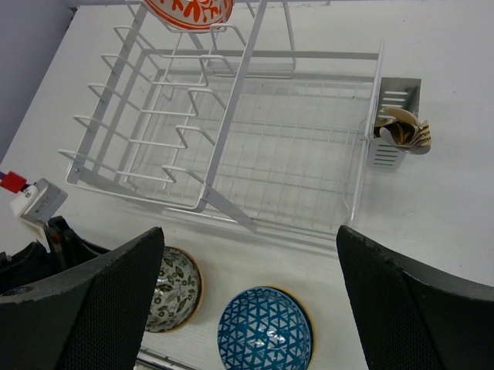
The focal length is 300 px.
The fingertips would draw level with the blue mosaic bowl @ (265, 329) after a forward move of 3cm.
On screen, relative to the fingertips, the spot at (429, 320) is lower.
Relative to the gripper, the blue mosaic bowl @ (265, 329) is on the right.
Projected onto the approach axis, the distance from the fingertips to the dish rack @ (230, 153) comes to 32cm.
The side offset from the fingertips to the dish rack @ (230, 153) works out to 4cm left.
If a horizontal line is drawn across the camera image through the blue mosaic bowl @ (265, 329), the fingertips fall above it.
